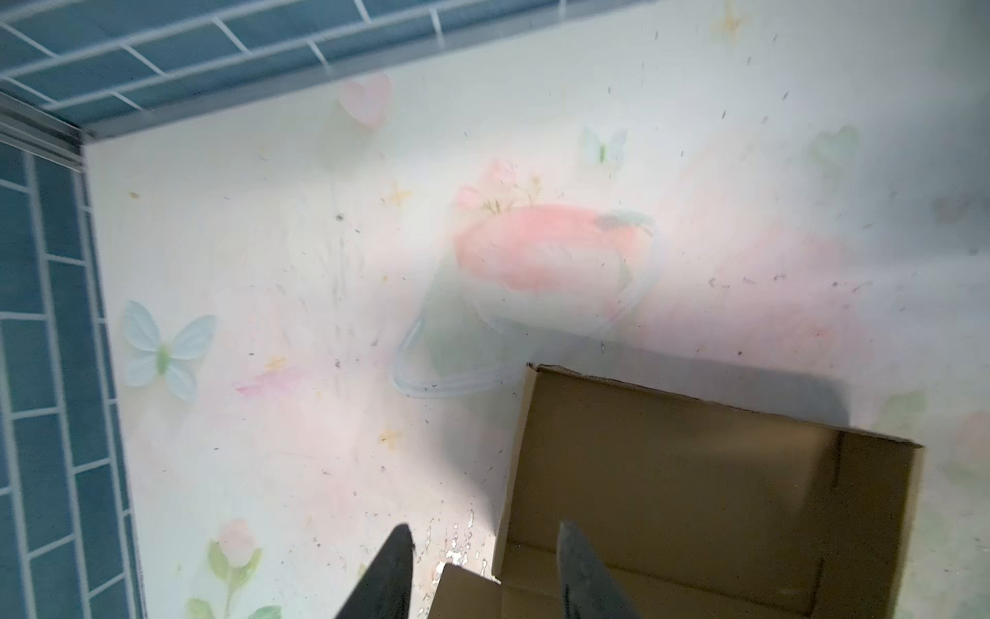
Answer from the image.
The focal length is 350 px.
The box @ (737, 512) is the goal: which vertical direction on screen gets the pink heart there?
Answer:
Down.
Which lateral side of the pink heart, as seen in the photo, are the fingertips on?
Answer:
Right.
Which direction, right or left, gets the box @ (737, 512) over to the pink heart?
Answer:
Left.
